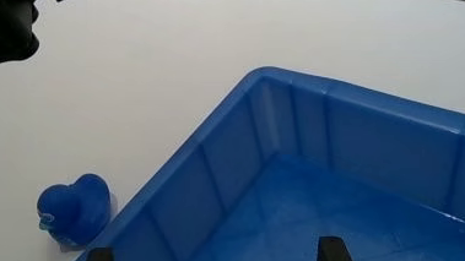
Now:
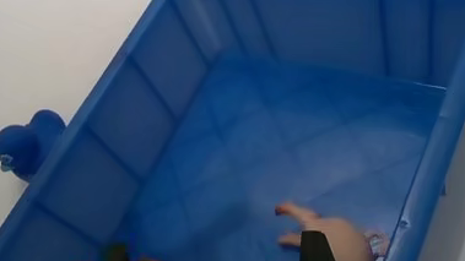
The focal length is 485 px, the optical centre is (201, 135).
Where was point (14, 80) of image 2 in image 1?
[60, 134]
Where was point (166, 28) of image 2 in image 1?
[236, 123]
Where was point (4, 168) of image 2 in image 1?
[42, 226]
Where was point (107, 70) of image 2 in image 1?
[176, 154]
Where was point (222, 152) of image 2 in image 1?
[268, 255]
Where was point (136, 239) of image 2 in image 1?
out of view
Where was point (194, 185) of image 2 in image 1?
out of view
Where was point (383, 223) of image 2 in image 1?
out of view
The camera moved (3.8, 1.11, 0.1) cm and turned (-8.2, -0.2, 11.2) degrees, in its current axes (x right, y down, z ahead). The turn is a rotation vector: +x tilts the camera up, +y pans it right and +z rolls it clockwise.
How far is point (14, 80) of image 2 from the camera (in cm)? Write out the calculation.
Same point in image 1: (60, 134)
Lens distortion: small
With the camera's turn undone = (60, 134) rotated by (8.2, 0.2, -11.2) degrees = (57, 92)
Shift in x = 57 − 14 = 43 px
Pixels from centre = 57 − 201 = -144 px
Depth = (focal length × move right − pixels from centre × move ahead) ÷ shift = (485 × 3.8 − (-144) × 0.1) ÷ 43 = (1843 − (-14.4)) ÷ 43 = 1857.4 ÷ 43 = 43.2 cm
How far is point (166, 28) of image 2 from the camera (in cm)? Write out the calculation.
Same point in image 1: (236, 123)
Lens distortion: small
With the camera's turn undone = (236, 123) rotated by (8.2, 0.2, -11.2) degrees = (228, 46)
Shift in x = 228 − 166 = 62 px
Pixels from centre = 228 − 201 = 27 px
Depth = (focal length × move right − pixels from centre × move ahead) ÷ shift = (485 × 3.8 − 27 × 0.1) ÷ 62 = (1843 − 2.7) ÷ 62 = 1840.3 ÷ 62 = 29.7 cm
